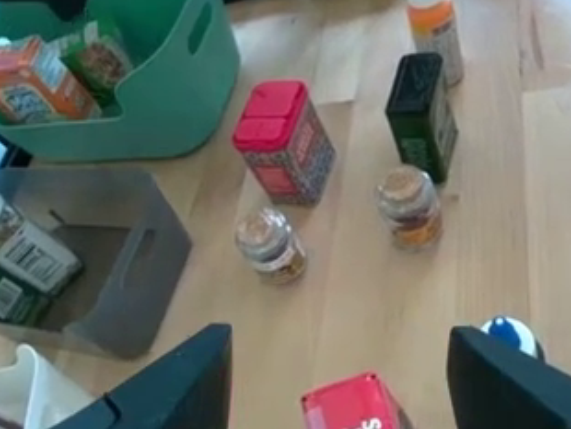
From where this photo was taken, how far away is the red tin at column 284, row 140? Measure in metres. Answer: Approximately 0.435 m
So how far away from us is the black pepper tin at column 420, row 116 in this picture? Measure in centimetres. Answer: Approximately 40.0 cm
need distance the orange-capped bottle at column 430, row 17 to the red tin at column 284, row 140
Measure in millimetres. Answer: Approximately 148 mm
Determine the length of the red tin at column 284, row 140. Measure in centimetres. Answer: Approximately 10.3 cm
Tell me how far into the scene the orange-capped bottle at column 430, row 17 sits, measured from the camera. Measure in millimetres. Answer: Approximately 451 mm
